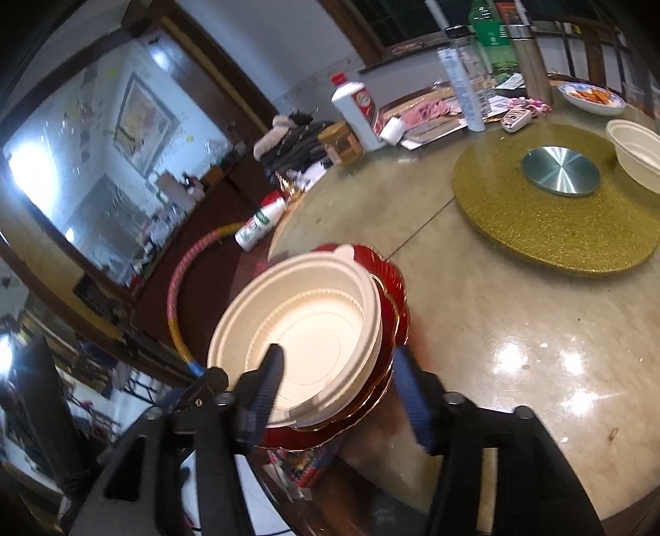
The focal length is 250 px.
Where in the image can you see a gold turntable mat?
(557, 231)

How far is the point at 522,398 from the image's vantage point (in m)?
0.150

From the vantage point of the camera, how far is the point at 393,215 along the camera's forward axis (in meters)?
0.366

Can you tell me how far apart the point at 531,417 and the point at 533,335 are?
0.153 m

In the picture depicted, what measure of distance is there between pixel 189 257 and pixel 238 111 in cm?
99.4

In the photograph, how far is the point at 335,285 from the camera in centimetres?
21.3

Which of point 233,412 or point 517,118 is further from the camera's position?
point 517,118

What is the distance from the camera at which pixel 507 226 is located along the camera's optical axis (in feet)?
0.733

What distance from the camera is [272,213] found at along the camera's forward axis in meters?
0.555

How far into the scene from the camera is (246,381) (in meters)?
0.092

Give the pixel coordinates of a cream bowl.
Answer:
[635,153]

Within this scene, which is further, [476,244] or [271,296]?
[476,244]

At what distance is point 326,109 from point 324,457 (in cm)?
196.6

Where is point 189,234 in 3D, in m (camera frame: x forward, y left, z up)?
(1.068, 0.713, 0.240)

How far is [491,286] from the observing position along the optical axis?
8.74 inches

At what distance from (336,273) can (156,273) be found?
1.094 m

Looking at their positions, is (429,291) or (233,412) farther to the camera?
(429,291)

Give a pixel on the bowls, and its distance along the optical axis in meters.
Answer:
(305, 313), 0.231 meters

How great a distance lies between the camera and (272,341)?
23.0cm

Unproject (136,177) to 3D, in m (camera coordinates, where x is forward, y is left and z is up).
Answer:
(0.921, 1.032, 0.547)

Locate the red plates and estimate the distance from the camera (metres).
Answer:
(398, 280), 0.188 metres
